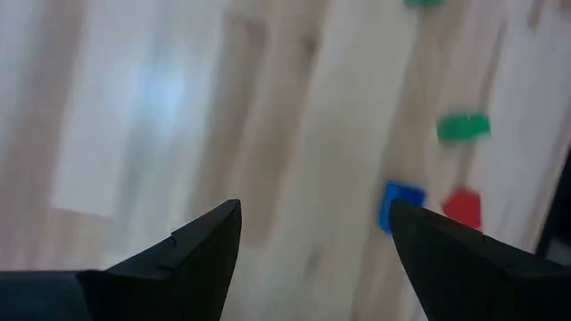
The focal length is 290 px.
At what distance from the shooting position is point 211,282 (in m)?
0.08

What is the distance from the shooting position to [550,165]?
1.087 ft

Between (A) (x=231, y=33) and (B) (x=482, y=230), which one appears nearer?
(A) (x=231, y=33)

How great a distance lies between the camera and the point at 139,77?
22.3 cm

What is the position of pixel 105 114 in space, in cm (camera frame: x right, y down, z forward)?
(-14.0, -3.8, 22.0)

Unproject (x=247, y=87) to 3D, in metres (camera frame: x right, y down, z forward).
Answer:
(-0.034, -0.064, 0.243)

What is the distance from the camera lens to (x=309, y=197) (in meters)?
0.27

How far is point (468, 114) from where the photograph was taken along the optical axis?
273mm

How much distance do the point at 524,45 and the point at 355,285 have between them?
309 mm

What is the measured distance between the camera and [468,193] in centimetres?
31.0

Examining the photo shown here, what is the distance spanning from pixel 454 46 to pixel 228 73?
223 mm

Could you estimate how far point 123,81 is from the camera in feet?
0.72

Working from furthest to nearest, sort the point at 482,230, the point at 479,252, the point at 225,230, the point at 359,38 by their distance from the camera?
the point at 482,230 > the point at 359,38 > the point at 225,230 > the point at 479,252

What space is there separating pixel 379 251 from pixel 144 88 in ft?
0.86

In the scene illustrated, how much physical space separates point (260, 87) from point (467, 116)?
19.6 cm

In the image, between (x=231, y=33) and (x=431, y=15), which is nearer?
(x=231, y=33)

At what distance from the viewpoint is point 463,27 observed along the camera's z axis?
284mm

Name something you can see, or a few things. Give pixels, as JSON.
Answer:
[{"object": "blue block", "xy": [393, 196]}]
